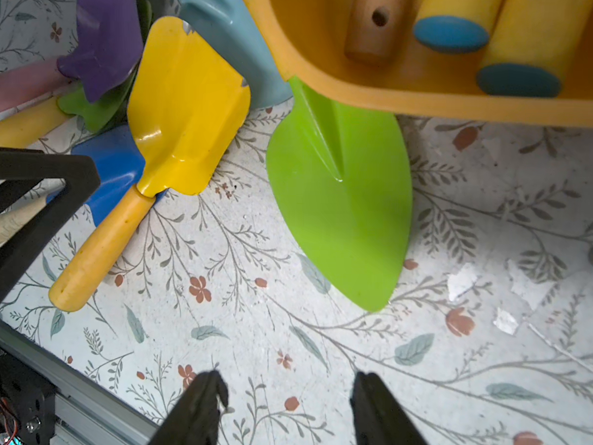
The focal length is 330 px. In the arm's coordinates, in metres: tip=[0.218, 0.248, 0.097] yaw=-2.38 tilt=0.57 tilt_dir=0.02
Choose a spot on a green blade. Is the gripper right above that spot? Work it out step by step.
Green blade: at (338, 160)
Where the gripper would land: (358, 297)
Offset right in the picture ≈ -0.014 m
Offset up in the picture ≈ 0.063 m
Picture right, in the arm's axes = (cos(yaw), sin(yaw)) = (cos(-2.38), sin(-2.38)) = (-0.724, -0.690)
Picture up, in the arm's axes = (-sin(yaw), cos(yaw)) = (0.690, -0.724)
Move = offset right × picture right + offset up × picture up = -0.014 × (-0.724, -0.690) + 0.063 × (0.690, -0.724) = (0.054, -0.036) m
Goal = tip + move = (0.218, 0.248) + (0.054, -0.036) = (0.272, 0.212) m
Distance to move = √(0.054² + (-0.036)²) = 0.065 m
Lined up (within 0.02 m)? 0.065 ≥ 0.02, so no
